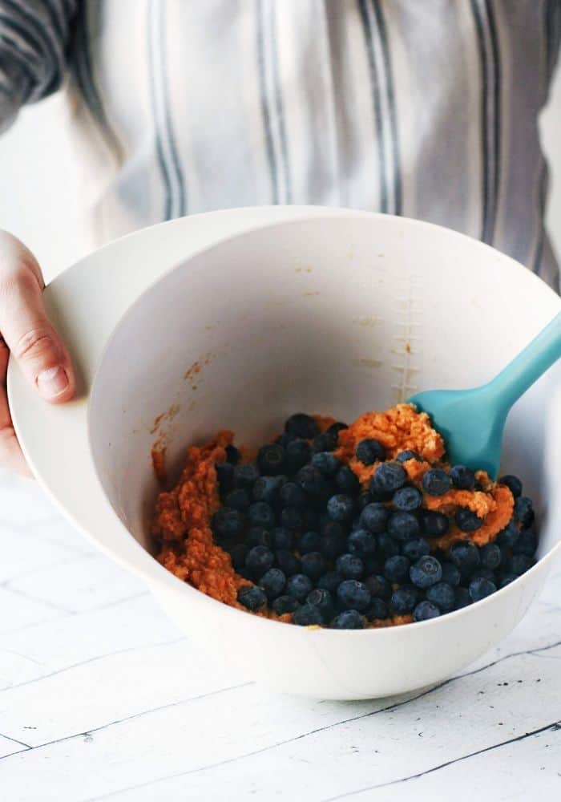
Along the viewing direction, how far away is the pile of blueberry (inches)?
22.1
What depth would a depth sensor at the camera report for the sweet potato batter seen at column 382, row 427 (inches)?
23.0
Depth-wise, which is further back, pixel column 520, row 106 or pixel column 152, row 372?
pixel column 520, row 106
